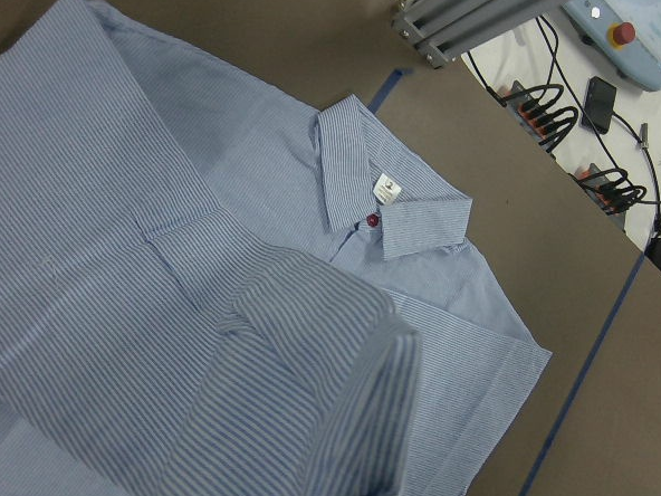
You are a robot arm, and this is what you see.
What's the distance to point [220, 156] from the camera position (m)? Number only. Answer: 0.433
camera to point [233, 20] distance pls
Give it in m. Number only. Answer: 0.437
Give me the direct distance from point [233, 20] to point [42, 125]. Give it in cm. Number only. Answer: 17.3
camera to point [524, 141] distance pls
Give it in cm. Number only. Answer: 56.9
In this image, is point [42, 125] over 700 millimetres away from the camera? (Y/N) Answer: N
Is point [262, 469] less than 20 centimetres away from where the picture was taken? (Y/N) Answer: N
